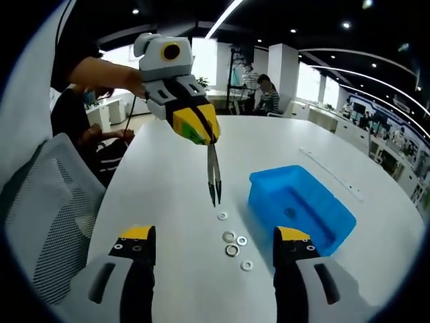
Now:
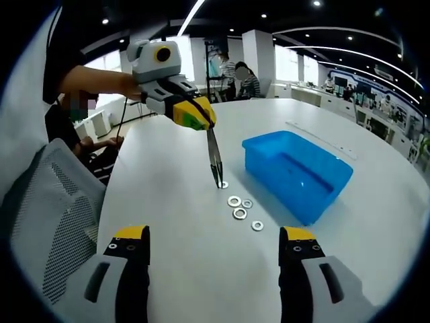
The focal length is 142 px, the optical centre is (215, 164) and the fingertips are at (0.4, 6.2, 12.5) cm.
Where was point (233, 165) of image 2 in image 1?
[236, 195]
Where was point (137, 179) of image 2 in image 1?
[137, 186]
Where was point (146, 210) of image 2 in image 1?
[144, 218]
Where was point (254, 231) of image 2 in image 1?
[243, 270]
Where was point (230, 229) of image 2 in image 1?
[220, 263]
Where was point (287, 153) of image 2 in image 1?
[294, 187]
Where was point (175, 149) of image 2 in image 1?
[179, 157]
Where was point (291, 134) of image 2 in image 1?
[301, 170]
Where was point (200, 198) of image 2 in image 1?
[197, 222]
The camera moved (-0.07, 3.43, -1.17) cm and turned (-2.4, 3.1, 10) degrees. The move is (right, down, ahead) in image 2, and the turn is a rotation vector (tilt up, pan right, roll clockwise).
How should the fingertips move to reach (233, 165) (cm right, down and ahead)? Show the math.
Same point in image 1: (236, 195)
Lens distortion: small
With the camera's turn undone = (236, 195) rotated by (2.4, -3.1, -10) degrees = (233, 185)
Parallax in y = 185 − 165 = 20 px
Pixels from centre = 185 − 164 = 21 px
Depth = (focal length × move down − pixels from centre × move ahead) / parallax = (142 × 3.43 − 21 × (-1.17)) / 20 = (487.06 − (-24.57)) / 20 = 511.63 / 20 = 25.6 cm
Right of the camera = (x − centre x) × depth / focal length = (233 − 215) × 25.6 / 142 = 3.2 cm
Down from the camera = (y − centre y) × depth / focal length = (165 − 164) × 25.6 / 142 = 0.2 cm
From the fingertips = (right, down, depth) − fingertips = (3.2, 0.2, 25.6) − (0.4, 6.2, 12.5) = (2.8, -6.0, 13.1) cm
Between the fingers? no
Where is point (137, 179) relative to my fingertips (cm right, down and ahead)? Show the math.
Same point in image 1: (137, 186)
Lens distortion: too large to triangulate
Estimated depth ≈ 25.1 cm
Right of the camera ≈ -15.6 cm
Down from the camera ≈ 2.9 cm
From the fingertips = (right, down, depth) − fingertips = (-15.6, 2.9, 25.1) − (0.4, 6.2, 12.5) = (-16.0, -3.3, 12.6) cm
Between the fingers? no
